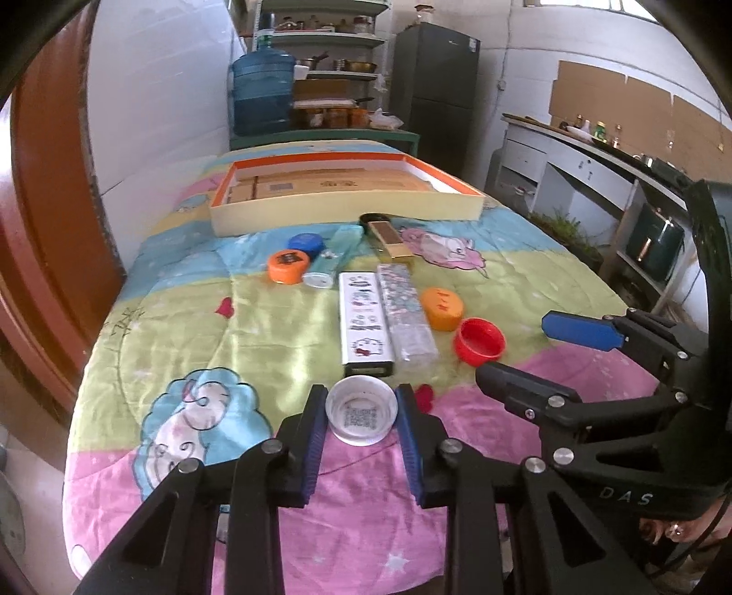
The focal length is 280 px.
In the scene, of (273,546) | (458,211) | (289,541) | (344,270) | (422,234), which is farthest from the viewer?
(458,211)

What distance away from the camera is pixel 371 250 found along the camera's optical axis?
229 mm

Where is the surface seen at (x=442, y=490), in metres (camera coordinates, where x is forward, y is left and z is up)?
(0.063, -0.022, -0.046)

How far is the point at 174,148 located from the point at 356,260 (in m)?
0.384

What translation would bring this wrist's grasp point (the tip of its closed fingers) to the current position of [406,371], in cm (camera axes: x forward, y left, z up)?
(0.6, -2.2, 0.9)

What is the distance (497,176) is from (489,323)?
167.4 centimetres

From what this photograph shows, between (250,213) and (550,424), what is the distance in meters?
0.260

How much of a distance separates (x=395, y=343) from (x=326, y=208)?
0.166m

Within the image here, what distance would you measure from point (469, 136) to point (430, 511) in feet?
9.070

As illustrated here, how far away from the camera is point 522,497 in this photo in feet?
0.176

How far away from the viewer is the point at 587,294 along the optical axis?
0.219 m

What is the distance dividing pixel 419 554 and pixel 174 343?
166 mm

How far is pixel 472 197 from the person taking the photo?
285 millimetres

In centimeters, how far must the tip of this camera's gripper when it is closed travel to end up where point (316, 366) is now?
2.8

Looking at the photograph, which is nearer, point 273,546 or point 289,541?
point 273,546

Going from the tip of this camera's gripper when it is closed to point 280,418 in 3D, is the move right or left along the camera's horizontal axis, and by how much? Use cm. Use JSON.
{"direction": "left", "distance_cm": 3.7}

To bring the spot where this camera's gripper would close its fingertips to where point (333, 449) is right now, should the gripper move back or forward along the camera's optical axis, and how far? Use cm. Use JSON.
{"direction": "back", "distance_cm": 1.9}

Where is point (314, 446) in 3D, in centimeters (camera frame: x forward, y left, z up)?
(8.7, 1.6, -4.3)

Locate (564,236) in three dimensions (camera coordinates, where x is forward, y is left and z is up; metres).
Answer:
(1.088, -1.010, 0.411)

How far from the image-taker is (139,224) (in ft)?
0.749

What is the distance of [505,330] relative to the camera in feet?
0.560

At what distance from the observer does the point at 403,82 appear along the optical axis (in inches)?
62.46

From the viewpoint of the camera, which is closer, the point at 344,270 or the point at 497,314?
the point at 497,314

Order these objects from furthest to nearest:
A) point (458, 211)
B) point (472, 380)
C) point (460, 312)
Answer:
point (458, 211) > point (460, 312) > point (472, 380)

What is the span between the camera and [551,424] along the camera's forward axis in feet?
0.274

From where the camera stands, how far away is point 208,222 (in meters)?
0.260

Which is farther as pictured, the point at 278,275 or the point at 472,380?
the point at 278,275
